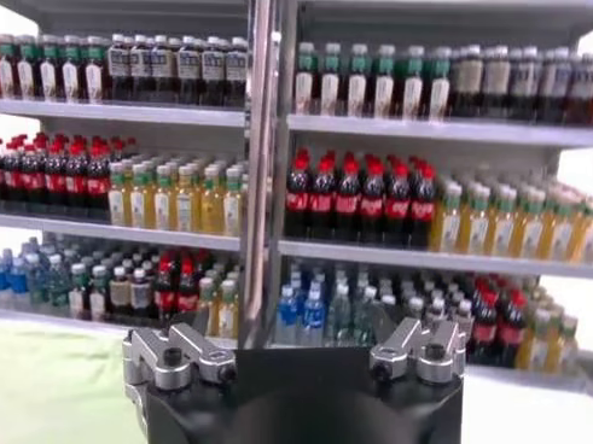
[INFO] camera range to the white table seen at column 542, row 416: 40.7 cm.
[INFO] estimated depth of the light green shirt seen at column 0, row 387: 37.6 cm.
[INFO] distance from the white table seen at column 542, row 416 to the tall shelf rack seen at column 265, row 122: 81.5 cm.
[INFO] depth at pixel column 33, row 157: 118.7 cm.
